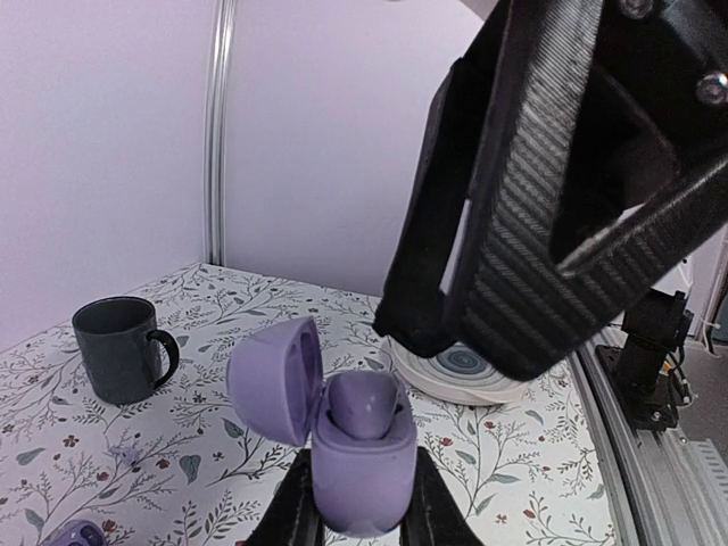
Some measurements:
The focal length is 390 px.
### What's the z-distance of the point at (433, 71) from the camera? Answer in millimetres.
581

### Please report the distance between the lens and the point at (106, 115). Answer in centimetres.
47.3

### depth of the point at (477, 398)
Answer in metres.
0.379

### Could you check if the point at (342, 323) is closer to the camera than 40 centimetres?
Nope

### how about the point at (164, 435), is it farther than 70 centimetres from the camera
Nope

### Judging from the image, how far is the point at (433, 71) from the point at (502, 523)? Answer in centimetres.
62.5

